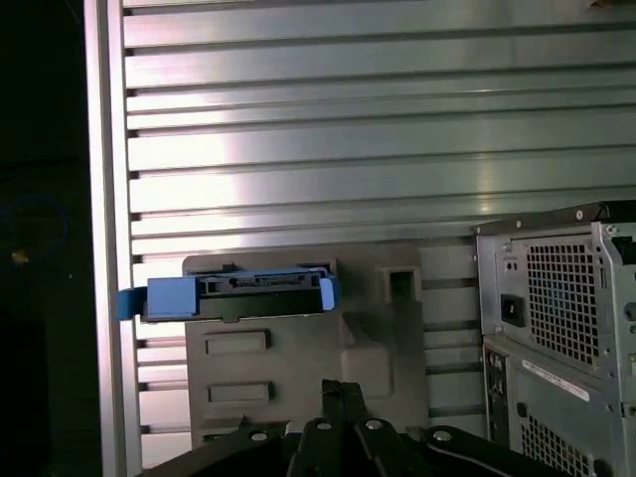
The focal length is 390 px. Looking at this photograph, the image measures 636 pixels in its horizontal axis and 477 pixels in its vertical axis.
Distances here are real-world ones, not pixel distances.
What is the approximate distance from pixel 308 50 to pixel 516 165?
8.91 inches

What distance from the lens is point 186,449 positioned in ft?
1.173

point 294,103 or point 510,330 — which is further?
point 294,103

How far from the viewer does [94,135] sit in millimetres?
369

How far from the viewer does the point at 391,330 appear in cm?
36.0

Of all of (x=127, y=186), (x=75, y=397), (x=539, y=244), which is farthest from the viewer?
(x=75, y=397)

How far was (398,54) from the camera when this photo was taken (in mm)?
373

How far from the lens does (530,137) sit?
37.3cm

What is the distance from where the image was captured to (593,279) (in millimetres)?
211

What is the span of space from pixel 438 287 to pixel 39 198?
1245 mm

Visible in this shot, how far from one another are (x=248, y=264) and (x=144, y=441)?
7.52 inches

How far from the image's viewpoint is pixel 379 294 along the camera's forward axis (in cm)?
36.1

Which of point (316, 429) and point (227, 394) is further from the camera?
point (227, 394)

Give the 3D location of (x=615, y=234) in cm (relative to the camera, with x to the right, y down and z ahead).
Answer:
(15.4, -0.5, 20.1)

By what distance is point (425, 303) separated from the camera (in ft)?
1.202

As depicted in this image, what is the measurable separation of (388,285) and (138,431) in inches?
10.51

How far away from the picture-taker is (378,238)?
0.368m

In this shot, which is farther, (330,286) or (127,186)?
(127,186)

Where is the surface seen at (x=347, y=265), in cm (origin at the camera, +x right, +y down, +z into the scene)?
(2.7, 2.1, 36.2)

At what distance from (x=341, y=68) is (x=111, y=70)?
0.718 feet

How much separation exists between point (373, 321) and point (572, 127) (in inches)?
10.52

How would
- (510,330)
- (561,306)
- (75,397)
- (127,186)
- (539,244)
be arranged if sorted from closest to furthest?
1. (561,306)
2. (539,244)
3. (510,330)
4. (127,186)
5. (75,397)

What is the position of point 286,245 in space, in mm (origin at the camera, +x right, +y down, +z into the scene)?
(-30, 2, 368)
